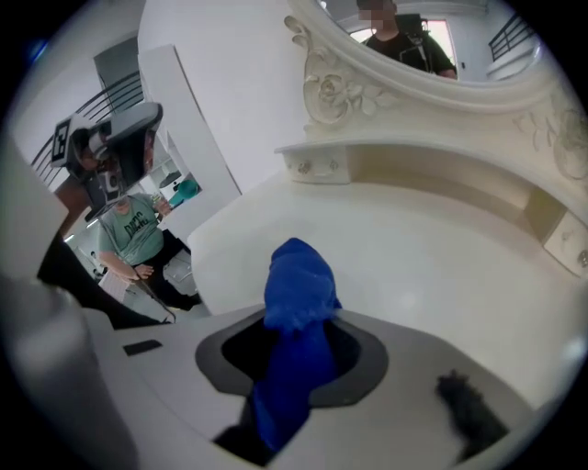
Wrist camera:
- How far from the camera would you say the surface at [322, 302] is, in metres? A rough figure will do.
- 0.08 metres
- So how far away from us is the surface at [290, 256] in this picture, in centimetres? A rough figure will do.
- 10 centimetres
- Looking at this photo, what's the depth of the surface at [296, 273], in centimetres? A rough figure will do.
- 9 centimetres
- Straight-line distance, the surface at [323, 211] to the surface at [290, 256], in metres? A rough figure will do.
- 0.14 metres
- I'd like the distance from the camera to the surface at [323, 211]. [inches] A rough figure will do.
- 9 inches
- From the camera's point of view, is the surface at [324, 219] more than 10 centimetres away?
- Yes
